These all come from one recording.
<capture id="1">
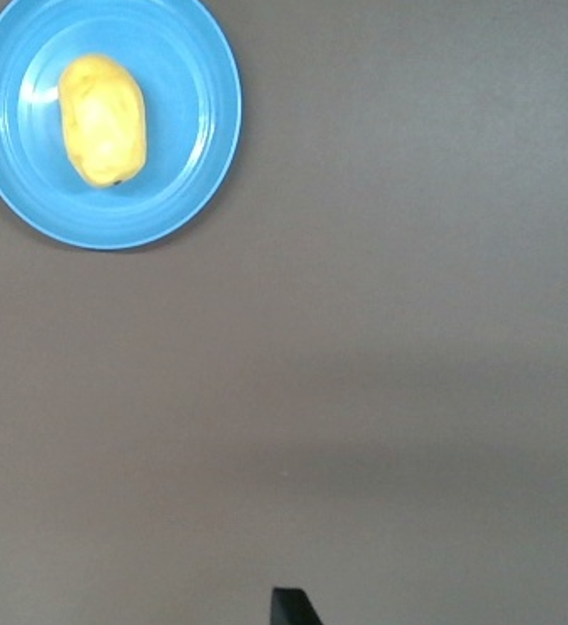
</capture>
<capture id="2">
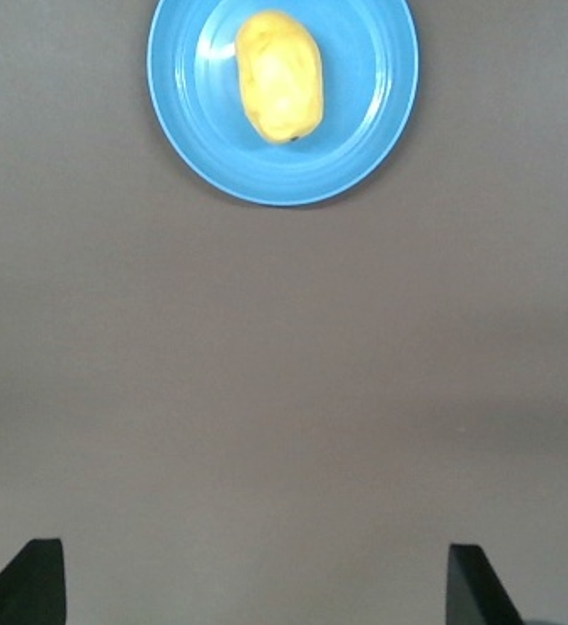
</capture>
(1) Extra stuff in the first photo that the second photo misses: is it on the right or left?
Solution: right
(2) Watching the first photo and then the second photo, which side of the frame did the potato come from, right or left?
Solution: left
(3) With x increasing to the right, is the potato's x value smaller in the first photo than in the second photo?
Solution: yes
